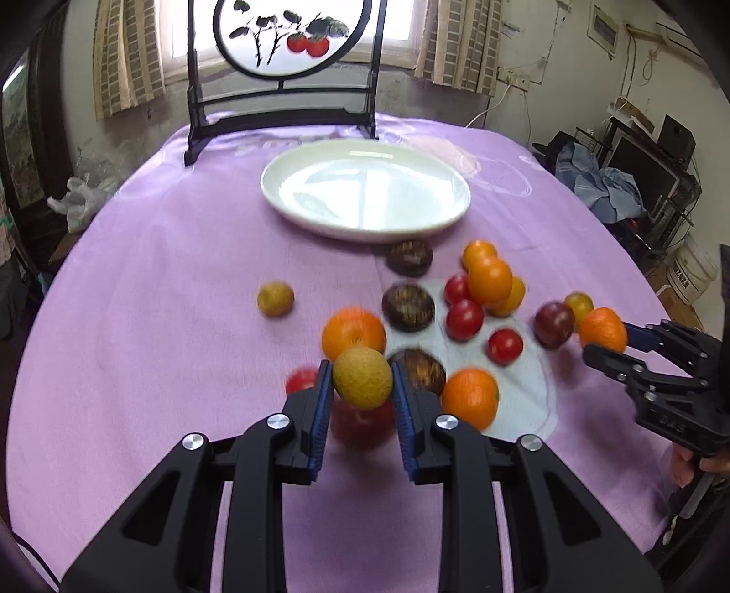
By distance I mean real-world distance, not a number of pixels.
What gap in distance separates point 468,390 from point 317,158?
14.45 inches

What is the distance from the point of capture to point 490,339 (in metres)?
0.200

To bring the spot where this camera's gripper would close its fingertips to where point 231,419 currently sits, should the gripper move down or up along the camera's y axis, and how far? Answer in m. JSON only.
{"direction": "down", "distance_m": 0.043}

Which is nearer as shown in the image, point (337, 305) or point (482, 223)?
point (337, 305)

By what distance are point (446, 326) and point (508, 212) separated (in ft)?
0.847

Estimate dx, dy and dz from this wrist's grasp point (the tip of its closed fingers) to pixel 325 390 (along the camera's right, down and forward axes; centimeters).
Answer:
(-1.3, -0.2, -3.2)

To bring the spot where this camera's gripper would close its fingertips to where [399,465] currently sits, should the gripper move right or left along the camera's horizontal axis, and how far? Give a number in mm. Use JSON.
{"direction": "right", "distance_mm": 24}

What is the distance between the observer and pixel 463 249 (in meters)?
0.290

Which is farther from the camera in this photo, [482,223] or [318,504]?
[482,223]

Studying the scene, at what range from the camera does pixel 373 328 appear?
0.181 m

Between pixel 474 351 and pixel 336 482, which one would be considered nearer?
pixel 336 482

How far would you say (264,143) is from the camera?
434 millimetres

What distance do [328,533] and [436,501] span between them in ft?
0.223

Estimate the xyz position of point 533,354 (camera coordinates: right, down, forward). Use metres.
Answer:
(0.152, 0.047, 0.211)

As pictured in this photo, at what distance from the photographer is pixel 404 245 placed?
0.825ft

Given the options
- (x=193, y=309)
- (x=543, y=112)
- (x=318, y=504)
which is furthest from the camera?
(x=543, y=112)

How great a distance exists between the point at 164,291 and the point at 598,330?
0.358m

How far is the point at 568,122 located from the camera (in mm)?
958

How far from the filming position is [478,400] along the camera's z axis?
146 mm

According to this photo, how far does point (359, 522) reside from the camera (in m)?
0.126

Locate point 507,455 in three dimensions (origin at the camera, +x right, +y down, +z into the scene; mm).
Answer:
(42, 45, 64)

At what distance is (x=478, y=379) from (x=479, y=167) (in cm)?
43.5

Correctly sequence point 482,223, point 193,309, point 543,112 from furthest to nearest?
point 543,112
point 482,223
point 193,309

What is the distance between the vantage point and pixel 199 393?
0.165 m

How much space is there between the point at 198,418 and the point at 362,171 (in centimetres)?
35.8

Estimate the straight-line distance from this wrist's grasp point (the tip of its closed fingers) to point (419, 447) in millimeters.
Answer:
64

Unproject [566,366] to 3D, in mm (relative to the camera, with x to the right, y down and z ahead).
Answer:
(191, 61, 204)
